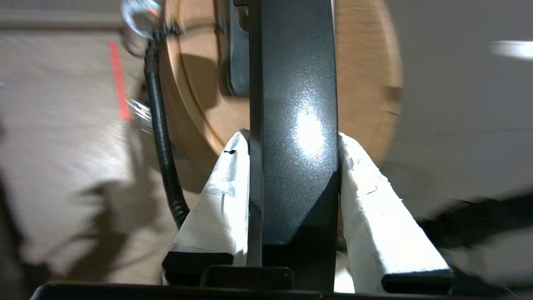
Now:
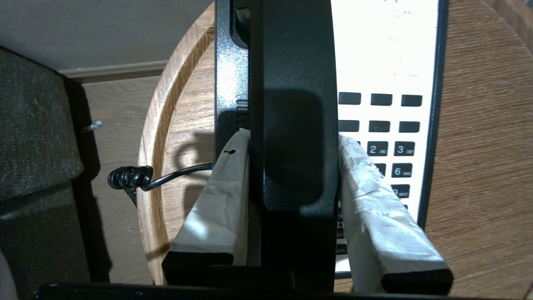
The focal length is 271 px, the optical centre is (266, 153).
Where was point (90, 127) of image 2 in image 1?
out of view
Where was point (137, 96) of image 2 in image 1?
[47, 54]
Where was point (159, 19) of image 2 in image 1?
out of view
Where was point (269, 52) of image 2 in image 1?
moved
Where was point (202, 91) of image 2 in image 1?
out of view
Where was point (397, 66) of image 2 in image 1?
out of view
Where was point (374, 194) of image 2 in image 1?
on the gripper
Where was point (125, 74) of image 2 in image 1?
[30, 28]
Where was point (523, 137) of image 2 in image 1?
[373, 42]
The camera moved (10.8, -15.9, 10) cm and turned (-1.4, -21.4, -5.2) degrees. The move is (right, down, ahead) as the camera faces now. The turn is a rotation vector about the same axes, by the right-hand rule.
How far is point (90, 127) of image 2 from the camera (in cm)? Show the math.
In image 1: out of view, so can't triangulate
Estimated depth ≈ 74.1 cm
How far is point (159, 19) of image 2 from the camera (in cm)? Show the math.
In image 1: out of view, so can't triangulate
Estimated depth ≈ 48.5 cm
